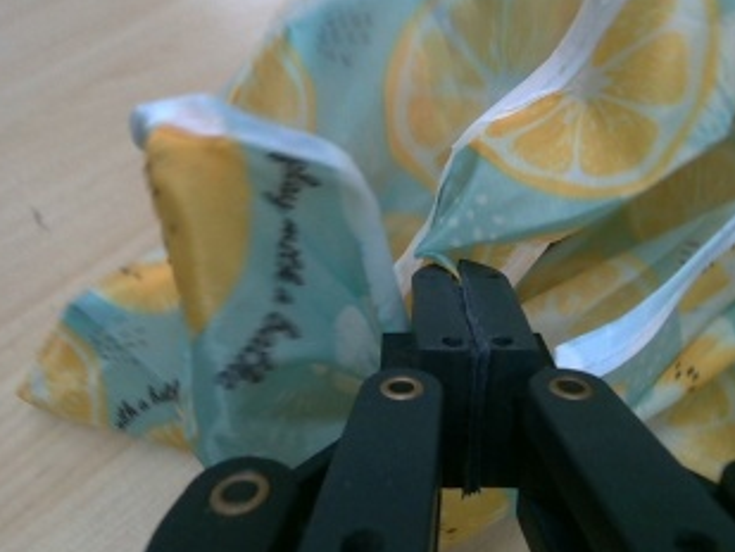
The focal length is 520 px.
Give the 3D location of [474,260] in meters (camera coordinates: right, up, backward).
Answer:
(0.023, 0.003, -0.108)

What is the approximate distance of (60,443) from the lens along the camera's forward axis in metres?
0.177

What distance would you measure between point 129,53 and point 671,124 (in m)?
0.272

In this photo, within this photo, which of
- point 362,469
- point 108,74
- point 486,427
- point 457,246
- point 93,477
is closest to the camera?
point 362,469

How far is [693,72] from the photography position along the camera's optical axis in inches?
4.94

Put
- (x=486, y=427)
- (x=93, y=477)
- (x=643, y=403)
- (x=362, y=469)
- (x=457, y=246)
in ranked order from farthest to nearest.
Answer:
(x=93, y=477) → (x=643, y=403) → (x=457, y=246) → (x=486, y=427) → (x=362, y=469)

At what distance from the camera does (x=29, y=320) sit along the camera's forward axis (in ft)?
0.670

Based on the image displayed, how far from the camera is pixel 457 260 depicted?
108mm

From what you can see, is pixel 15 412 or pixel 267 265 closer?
pixel 267 265

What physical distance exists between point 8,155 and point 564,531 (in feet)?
0.942

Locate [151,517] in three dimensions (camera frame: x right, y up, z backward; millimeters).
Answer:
(-65, -73, -160)

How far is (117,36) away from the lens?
0.293 m

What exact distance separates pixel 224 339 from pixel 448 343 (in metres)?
0.038

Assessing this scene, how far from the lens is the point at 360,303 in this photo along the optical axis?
9.4 centimetres

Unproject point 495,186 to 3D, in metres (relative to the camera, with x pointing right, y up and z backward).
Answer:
(0.027, 0.018, -0.105)

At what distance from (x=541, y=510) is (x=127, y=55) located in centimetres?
30.1

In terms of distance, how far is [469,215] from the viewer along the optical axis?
0.342 ft

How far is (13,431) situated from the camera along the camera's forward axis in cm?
18.2

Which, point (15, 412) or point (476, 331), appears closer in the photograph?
point (476, 331)

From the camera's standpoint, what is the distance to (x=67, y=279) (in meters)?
0.212

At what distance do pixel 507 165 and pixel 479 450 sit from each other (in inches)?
2.28

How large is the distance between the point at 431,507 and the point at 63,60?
0.324m

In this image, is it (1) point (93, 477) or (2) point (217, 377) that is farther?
(1) point (93, 477)
